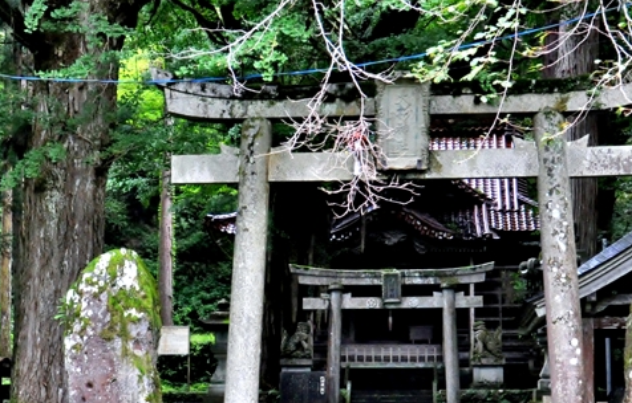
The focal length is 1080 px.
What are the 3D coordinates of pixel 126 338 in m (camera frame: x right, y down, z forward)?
(-2.03, 1.48, 11.40)

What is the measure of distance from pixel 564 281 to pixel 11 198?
1719 cm

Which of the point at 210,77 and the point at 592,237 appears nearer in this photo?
the point at 210,77

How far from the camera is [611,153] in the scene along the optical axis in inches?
567

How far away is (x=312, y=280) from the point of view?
2391 centimetres

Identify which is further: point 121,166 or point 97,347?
point 121,166

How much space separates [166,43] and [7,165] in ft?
11.3

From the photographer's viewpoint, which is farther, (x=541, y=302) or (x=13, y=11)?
(x=541, y=302)

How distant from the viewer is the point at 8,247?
2936 cm

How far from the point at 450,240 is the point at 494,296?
76.8 inches

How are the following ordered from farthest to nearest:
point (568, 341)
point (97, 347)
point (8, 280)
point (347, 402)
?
point (8, 280), point (347, 402), point (568, 341), point (97, 347)

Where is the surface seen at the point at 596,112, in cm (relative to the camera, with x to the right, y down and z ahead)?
(490, -155, 1986)

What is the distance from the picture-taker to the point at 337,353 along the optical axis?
2357 cm

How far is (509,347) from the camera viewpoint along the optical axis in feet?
91.2

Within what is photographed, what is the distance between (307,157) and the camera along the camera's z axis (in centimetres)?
1429

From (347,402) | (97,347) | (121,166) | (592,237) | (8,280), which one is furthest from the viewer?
(8,280)

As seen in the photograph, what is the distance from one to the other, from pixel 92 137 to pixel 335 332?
1047 centimetres

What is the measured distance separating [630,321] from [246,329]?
457cm

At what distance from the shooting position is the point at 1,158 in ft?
68.6

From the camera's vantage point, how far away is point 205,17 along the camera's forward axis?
18.8 meters

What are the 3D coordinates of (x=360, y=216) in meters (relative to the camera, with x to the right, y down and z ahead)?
(1.06, 0.38, 26.64)

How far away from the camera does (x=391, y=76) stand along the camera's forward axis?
1361cm

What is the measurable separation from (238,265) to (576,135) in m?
8.50
